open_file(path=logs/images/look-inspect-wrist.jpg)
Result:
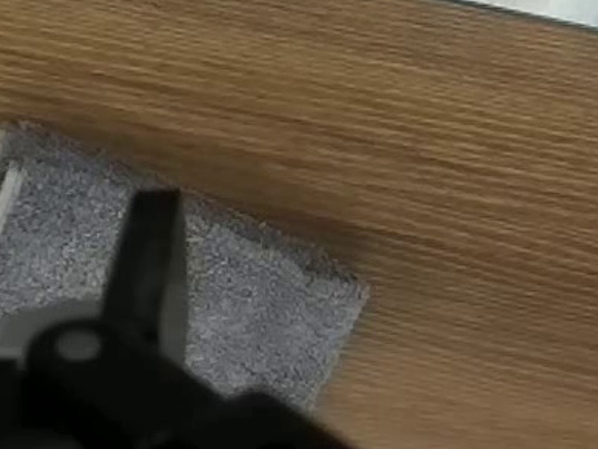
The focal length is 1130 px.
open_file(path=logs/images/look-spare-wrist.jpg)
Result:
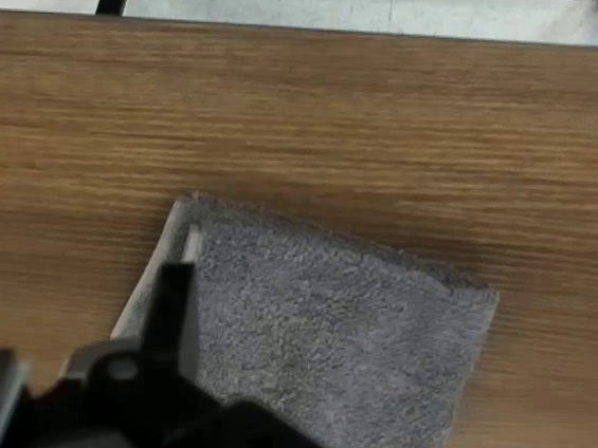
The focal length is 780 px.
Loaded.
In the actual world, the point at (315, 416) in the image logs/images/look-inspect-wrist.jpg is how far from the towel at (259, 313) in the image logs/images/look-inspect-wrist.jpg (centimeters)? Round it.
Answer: They're about 8 cm apart.
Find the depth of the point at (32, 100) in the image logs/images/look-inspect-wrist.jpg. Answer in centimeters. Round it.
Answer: Looks like 49 cm.
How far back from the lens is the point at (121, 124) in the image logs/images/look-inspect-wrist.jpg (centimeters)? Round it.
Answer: It's about 49 cm away.
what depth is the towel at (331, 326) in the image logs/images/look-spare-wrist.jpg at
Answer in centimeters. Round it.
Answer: Estimated at 39 cm.
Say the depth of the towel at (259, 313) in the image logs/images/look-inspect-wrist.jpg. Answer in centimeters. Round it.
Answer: About 48 cm.
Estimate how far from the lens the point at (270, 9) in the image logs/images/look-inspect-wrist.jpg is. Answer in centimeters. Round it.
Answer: It's 47 cm away.
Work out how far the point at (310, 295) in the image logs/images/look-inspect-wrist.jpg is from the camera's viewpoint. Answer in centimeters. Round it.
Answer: Depth: 48 cm.
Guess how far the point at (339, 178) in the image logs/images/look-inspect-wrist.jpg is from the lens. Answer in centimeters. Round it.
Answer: I'd estimate 50 cm.
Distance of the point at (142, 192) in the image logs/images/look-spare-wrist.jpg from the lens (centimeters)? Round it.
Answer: About 41 cm from the camera.
